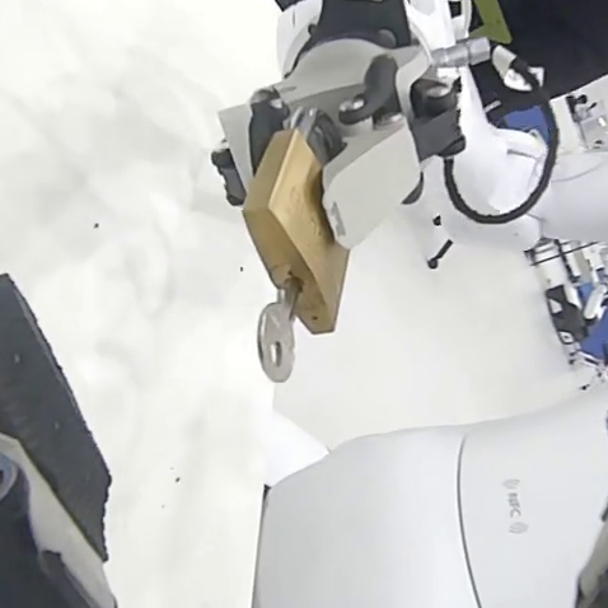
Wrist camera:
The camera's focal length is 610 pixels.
Q1. What is the true length of the brass padlock, not its size in pixels in cm? Return JSON.
A1. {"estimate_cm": 5.0}

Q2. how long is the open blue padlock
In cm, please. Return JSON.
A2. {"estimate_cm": null}

